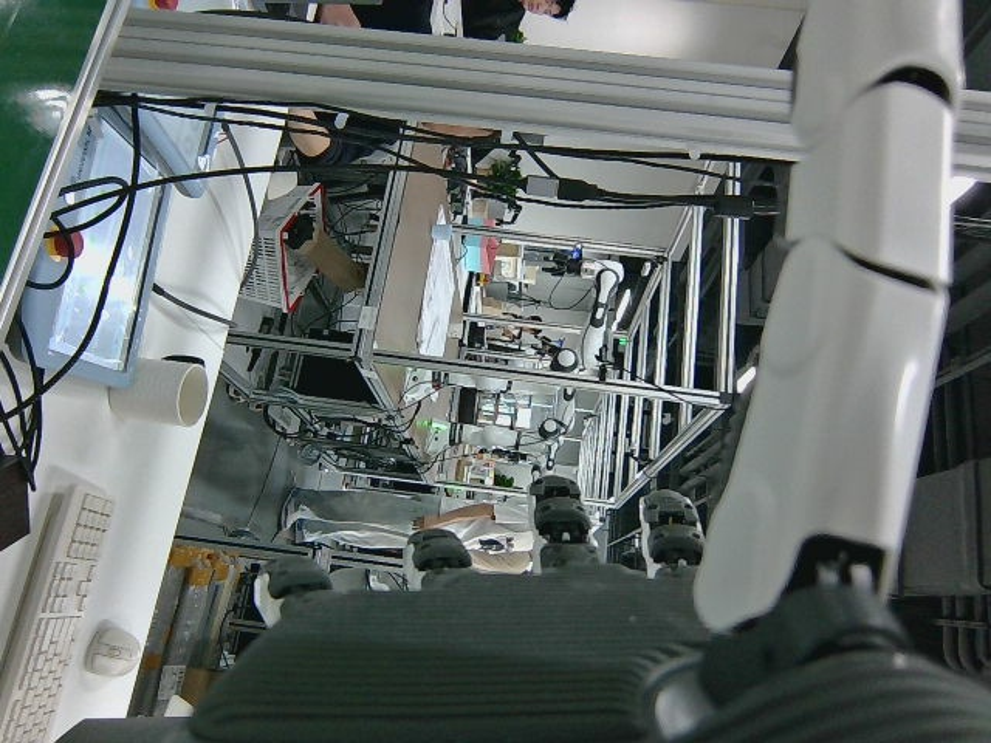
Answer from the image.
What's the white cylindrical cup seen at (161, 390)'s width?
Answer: 8.0 cm.
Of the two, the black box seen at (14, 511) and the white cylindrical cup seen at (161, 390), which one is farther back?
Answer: The white cylindrical cup.
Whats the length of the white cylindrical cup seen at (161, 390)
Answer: 11.4 cm.
